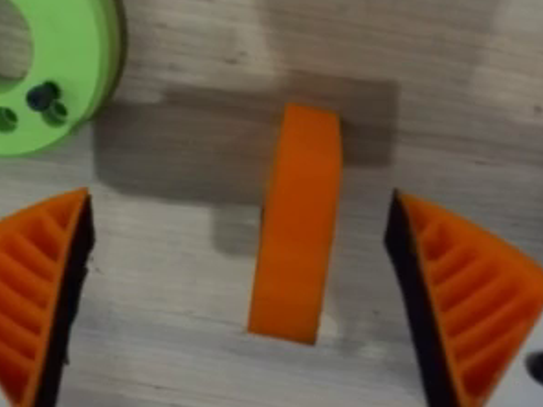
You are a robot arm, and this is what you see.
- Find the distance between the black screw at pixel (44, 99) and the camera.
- 22.1 centimeters or so.
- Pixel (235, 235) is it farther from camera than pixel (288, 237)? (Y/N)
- Y
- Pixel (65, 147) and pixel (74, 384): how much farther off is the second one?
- Roughly 5.3 centimeters farther from the camera.
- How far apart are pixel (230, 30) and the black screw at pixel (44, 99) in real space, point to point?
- About 6.9 centimeters.
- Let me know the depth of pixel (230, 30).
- I'd estimate 23.8 centimeters.
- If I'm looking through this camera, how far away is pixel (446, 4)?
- Depth: 23.2 centimeters.
